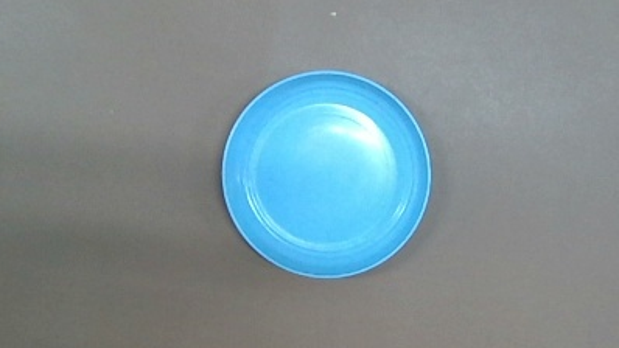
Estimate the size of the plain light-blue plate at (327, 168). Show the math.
Real size ≈ 19.8 cm
Edges: (223, 174), (430, 174)
Apparent size = 430 - 223 = 207 px
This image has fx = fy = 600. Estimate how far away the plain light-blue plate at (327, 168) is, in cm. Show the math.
Distance = focal length × real size / apparent size = 600 × 19.8 / 207 = 57.4 cm
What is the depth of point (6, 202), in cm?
58.8
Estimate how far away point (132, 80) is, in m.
0.575
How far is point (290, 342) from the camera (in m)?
0.623
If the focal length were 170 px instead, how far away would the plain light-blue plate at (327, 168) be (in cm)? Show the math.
Distance = focal length × real size / apparent size = 170 × 19.8 / 207 = 16.3 cm
